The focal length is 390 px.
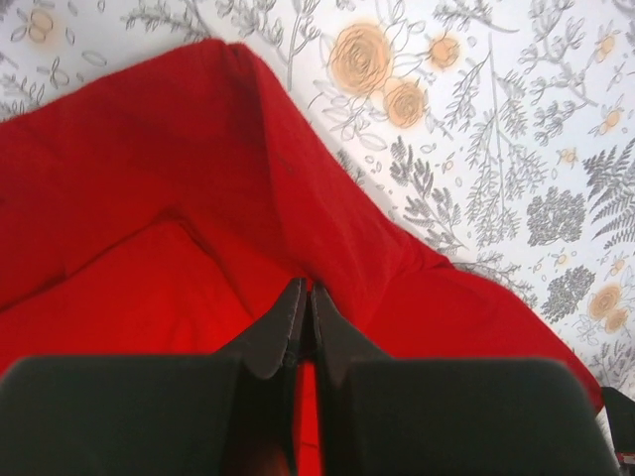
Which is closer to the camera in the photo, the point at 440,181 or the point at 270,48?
the point at 270,48

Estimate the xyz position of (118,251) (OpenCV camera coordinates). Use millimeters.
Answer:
(-118, 6, 239)

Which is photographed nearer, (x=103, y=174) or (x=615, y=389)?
(x=103, y=174)

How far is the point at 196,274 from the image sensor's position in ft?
0.889

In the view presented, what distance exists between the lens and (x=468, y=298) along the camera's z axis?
0.335m

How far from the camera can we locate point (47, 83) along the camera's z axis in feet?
0.618

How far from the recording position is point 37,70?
0.608 ft

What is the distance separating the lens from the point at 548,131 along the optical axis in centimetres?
28.7

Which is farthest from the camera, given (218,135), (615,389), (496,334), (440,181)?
(615,389)

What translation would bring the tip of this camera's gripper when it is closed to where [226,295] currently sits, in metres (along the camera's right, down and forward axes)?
(-0.060, 0.021, 0.137)

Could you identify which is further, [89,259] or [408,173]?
[408,173]

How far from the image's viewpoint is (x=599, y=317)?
400 mm

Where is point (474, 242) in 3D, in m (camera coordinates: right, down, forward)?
(0.131, 0.001, 0.309)

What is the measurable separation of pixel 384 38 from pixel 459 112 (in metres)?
0.074

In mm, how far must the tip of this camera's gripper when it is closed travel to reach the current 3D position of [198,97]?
124

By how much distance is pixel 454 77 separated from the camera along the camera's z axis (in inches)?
9.80

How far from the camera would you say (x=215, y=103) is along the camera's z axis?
0.695 ft

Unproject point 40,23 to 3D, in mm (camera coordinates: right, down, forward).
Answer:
(-125, -102, 179)

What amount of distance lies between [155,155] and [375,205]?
14.0 centimetres

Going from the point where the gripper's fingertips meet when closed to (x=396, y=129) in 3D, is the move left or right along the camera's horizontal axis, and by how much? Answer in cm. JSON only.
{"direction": "right", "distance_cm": 5.7}

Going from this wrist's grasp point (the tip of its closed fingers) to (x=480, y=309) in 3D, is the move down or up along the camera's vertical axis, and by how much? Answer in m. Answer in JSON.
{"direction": "down", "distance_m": 0.042}

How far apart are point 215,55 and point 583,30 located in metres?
0.249

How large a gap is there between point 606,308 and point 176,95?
44.8cm

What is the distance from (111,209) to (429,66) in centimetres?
21.0

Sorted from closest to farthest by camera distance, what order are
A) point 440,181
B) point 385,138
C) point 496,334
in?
point 385,138 → point 440,181 → point 496,334

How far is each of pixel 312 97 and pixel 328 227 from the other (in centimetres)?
8.1

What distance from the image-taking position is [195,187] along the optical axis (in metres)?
0.238
